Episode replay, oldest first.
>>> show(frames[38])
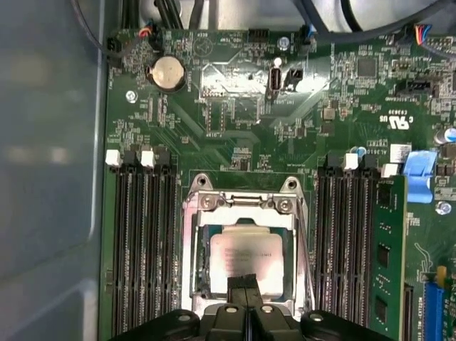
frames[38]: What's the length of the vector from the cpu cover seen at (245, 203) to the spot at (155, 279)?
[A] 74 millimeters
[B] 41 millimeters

A

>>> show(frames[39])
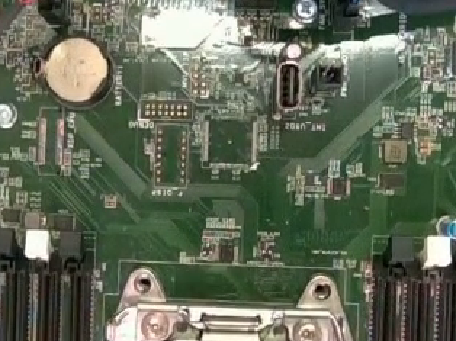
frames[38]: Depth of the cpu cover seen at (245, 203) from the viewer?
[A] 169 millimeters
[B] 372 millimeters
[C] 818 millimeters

A

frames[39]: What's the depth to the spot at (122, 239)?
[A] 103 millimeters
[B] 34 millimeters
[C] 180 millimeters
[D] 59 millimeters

C

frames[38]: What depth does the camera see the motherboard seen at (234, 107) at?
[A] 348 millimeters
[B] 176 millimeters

B

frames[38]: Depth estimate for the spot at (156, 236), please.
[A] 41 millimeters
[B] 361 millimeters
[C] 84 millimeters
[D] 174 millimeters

D

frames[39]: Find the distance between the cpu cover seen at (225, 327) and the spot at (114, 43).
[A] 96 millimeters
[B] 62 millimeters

A

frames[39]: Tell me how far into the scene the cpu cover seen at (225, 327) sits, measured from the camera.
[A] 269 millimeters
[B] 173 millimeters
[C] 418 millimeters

B

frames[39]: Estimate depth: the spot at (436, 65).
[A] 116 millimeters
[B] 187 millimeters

B

